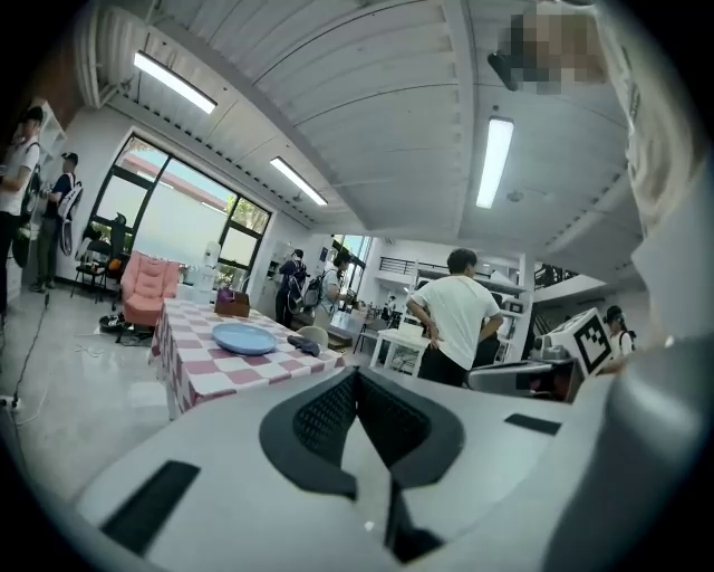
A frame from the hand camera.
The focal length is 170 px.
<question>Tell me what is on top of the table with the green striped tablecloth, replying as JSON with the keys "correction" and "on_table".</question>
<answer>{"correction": "The tablecloth is red and white checked, not green striped", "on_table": ["blue round plate or tray", "brown box", "dark item"]}</answer>
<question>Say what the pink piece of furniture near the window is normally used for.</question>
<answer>Sitting on</answer>
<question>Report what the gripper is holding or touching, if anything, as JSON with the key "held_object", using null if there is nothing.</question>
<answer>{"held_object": null}</answer>
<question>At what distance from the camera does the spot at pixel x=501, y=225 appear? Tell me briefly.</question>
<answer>The depth is 2.39 metres.</answer>
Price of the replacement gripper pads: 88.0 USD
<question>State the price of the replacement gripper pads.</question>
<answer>88.0 USD</answer>
